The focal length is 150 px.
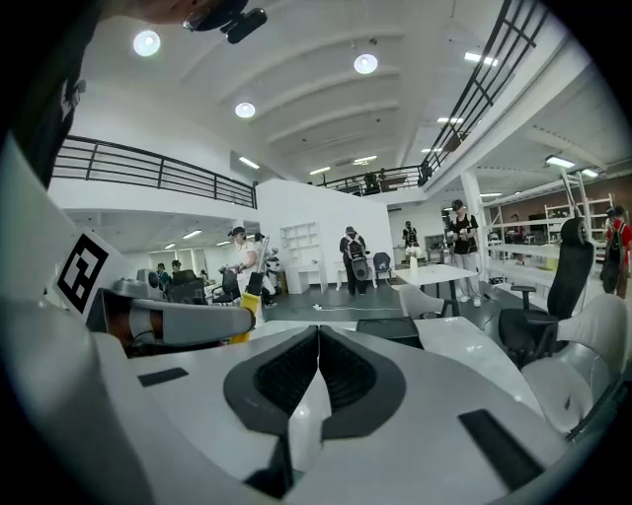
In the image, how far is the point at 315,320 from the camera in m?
2.409

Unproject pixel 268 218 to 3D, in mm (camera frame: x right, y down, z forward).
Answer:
(-1606, -1100, 4551)

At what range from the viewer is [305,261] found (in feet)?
13.959

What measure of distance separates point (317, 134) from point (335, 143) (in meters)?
1.076

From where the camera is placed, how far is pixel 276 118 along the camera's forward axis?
4478 millimetres

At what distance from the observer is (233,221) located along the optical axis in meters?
3.989

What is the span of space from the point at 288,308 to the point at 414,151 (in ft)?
30.525

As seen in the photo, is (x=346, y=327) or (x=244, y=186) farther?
(x=244, y=186)

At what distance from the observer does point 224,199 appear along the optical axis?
4006mm

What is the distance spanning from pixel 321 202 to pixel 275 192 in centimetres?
158.5

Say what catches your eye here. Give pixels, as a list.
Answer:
- screwdriver (249, 304)

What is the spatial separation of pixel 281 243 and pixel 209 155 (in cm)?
356.5

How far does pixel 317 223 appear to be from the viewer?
4.127 metres

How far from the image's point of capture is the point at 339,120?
492.4 centimetres

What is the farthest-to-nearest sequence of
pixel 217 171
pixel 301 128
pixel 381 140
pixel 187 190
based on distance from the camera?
pixel 381 140 → pixel 301 128 → pixel 217 171 → pixel 187 190

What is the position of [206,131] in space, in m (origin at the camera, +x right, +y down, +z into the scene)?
(-3.512, -3.825, 3.244)

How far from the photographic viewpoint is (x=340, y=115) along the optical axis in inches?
182.35

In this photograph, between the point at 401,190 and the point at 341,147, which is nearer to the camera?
the point at 401,190
